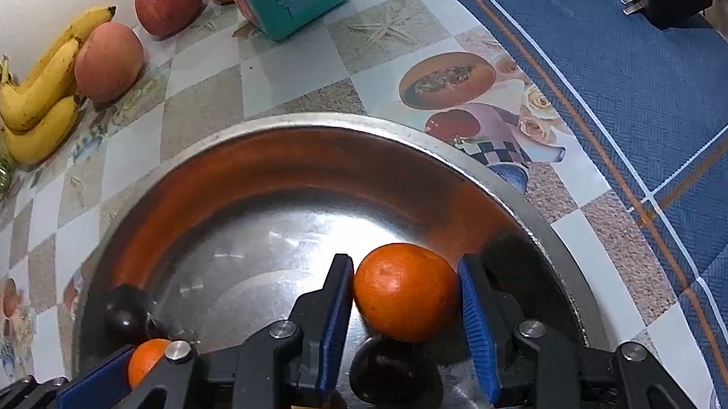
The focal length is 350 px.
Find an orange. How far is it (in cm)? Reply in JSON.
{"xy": [406, 287], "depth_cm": 9.9}
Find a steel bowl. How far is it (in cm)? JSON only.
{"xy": [240, 225], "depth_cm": 15.4}
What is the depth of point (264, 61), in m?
0.213
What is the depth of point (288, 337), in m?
0.073
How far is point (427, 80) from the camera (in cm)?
18.3
